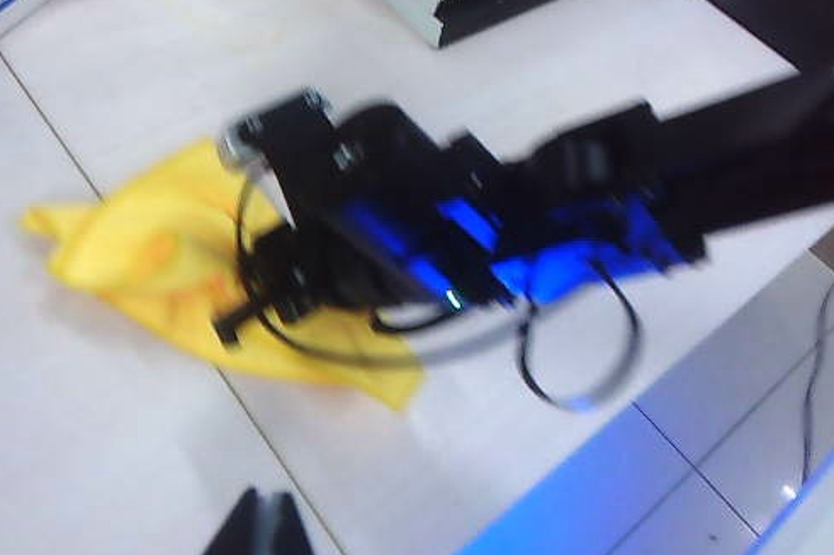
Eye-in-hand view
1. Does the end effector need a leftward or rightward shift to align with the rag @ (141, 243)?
That's left.
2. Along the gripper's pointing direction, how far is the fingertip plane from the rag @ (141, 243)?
Approximately 13.4 inches.
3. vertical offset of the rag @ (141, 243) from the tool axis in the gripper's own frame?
You'd move 7.1 inches down.
